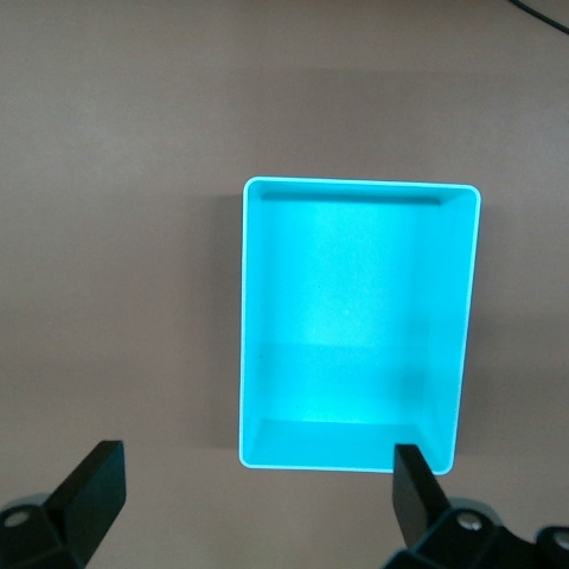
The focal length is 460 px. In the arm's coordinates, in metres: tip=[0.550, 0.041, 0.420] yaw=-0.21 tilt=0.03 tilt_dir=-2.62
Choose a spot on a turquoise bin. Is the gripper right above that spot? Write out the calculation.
Turquoise bin: at (356, 296)
Where the gripper would land: (289, 288)
Offset right in the image ≈ 0.082 m
Offset up in the image ≈ -0.011 m
Image right, in the arm's axes = (cos(yaw), sin(yaw)) = (cos(-0.21), sin(-0.21)) = (0.978, -0.208)
Image up, in the arm's axes = (-sin(yaw), cos(yaw)) = (0.208, 0.978)
Move = offset right * image right + offset up * image up = 0.082 * (0.978, -0.208) + (-0.011) * (0.208, 0.978) = (0.078, -0.028) m
Goal = tip + move = (0.550, 0.041) + (0.078, -0.028) = (0.628, 0.013) m
Distance to move = sqrt(0.078^2 + (-0.028)^2) = 0.083 m
Lined up (within 0.02 m)? 0.083 >= 0.02, so no
